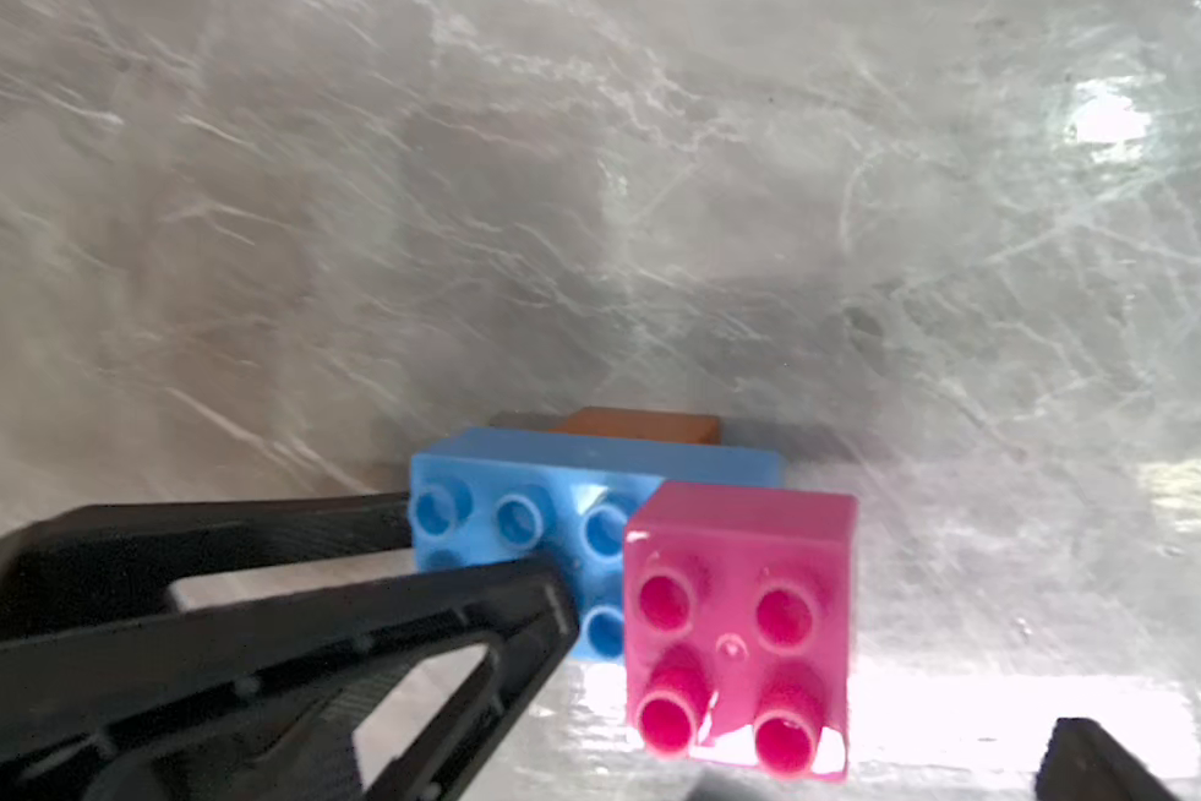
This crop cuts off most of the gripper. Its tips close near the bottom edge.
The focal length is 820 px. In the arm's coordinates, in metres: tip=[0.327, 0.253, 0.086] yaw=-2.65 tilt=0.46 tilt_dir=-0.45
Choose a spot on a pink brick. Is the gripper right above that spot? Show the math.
Pink brick: pixel (737, 559)
Where the gripper would land: (739, 684)
Error right in the picture ≈ 0.000 m
Error up in the picture ≈ 0.016 m
Picture right, in the arm's axes = (cos(yaw), sin(yaw)) = (cos(-2.65), sin(-2.65)) = (-0.882, -0.472)
Picture up, in the arm's axes = (-sin(yaw), cos(yaw)) = (0.472, -0.882)
Move = error right * picture right + error up * picture up = 0.000 * (-0.882, -0.472) + 0.016 * (0.472, -0.882) = (0.008, -0.014) m
Target = tip + move = (0.327, 0.253) + (0.008, -0.014) = (0.335, 0.239) m
Distance to move = sqrt(0.008^2 + (-0.014)^2) = 0.016 m
Lined up (within 0.02 m)? 0.016 < 0.02, so yes
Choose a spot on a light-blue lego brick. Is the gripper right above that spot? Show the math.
Light-blue lego brick: pixel (517, 491)
Where the gripper would land: (739, 684)
Error right in the picture ≈ -0.043 m
Error up in the picture ≈ 0.015 m
Picture right, in the arm's axes = (cos(yaw), sin(yaw)) = (cos(-2.65), sin(-2.65)) = (-0.882, -0.472)
Picture up, in the arm's axes = (-sin(yaw), cos(yaw)) = (0.472, -0.882)
Move = error right * picture right + error up * picture up = -0.043 * (-0.882, -0.472) + 0.015 * (0.472, -0.882) = (0.045, 0.007) m
Target = tip + move = (0.327, 0.253) + (0.045, 0.007) = (0.372, 0.260) m
Distance to move = sqrt(0.045^2 + 0.007^2) = 0.046 m
Lined up (within 0.02 m)? 0.046 >= 0.02, so no
